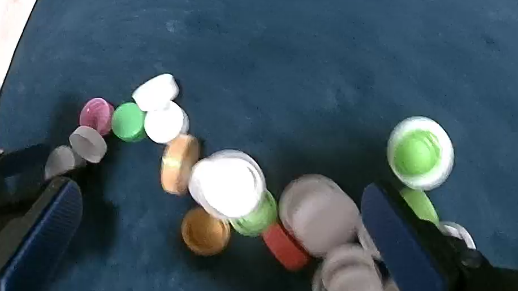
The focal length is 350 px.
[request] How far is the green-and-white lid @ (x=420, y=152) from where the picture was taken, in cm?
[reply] approx. 17.8 cm
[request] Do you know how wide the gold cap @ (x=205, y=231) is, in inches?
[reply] approx. 1.3 in
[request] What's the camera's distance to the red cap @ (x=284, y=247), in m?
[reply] approx. 0.182 m
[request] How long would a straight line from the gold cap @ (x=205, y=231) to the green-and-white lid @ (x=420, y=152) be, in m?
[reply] approx. 0.139 m
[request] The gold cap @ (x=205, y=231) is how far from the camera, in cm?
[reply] approx. 20.3 cm
